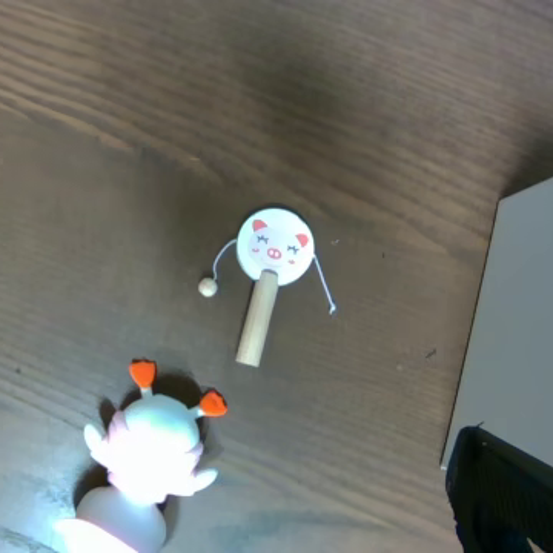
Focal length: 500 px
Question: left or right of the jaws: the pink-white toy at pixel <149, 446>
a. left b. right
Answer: a.

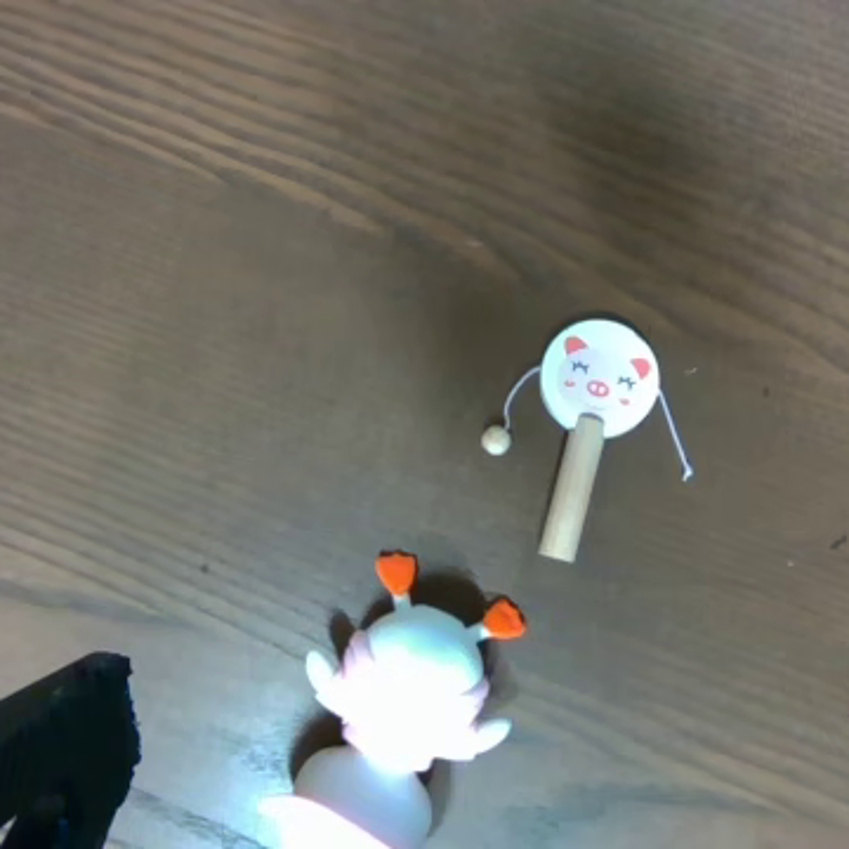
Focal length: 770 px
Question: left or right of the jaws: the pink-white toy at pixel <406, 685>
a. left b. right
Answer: a.

